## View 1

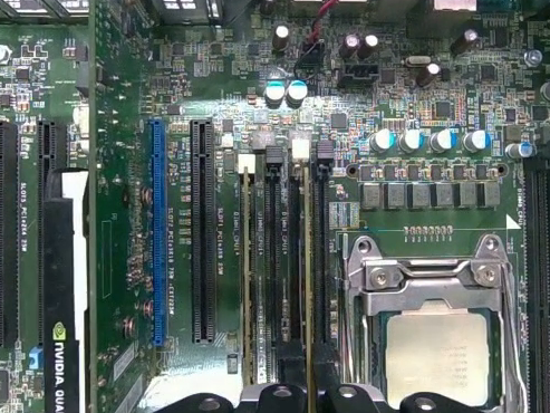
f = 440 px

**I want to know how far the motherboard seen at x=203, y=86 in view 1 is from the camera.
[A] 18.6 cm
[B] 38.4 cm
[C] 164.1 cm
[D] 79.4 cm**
[A] 18.6 cm

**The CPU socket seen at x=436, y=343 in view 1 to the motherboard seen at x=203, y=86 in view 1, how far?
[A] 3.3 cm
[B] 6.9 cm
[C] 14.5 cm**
[C] 14.5 cm

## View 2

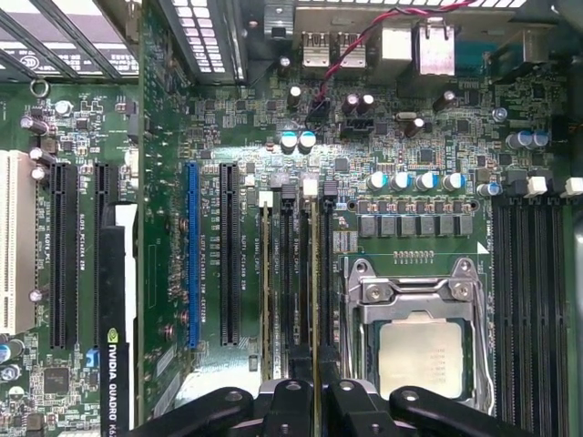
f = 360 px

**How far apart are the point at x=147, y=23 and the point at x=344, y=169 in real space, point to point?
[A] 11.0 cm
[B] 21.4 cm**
[A] 11.0 cm

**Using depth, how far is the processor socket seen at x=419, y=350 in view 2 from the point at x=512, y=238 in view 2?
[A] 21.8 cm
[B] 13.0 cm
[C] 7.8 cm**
[C] 7.8 cm

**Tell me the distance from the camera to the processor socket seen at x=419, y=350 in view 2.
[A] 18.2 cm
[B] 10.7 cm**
[A] 18.2 cm

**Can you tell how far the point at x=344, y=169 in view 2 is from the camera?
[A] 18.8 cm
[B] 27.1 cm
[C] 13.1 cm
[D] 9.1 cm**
[A] 18.8 cm

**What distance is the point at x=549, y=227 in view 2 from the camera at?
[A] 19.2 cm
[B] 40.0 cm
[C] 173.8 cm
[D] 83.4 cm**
[A] 19.2 cm

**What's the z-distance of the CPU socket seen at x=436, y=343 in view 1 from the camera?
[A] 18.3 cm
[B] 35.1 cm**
[A] 18.3 cm

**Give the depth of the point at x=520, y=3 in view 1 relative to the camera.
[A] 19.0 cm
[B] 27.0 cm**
[A] 19.0 cm

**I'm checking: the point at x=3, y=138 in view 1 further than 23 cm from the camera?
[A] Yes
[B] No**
[B] No

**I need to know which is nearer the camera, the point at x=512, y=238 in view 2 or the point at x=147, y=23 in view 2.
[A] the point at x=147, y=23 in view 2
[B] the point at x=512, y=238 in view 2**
[A] the point at x=147, y=23 in view 2

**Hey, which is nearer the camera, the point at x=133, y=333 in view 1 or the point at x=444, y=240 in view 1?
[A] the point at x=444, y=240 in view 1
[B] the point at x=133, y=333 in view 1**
[B] the point at x=133, y=333 in view 1

